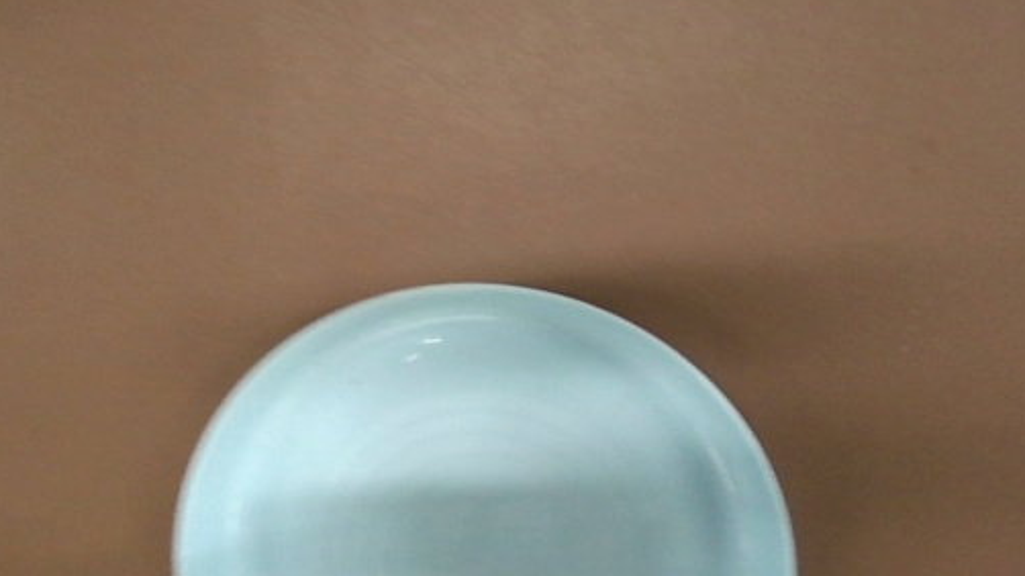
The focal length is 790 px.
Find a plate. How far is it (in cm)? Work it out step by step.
Location: (482, 532)
Opposite edges: (174, 545), (793, 545)
Apparent size = 793 - 174 = 619 px
True size ≈ 18.6 cm
Distance from the camera = focal length × true size / apparent size = 790 × 18.6 / 619 = 23.7 cm
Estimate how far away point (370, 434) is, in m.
0.243
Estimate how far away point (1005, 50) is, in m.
0.214
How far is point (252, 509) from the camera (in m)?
0.248
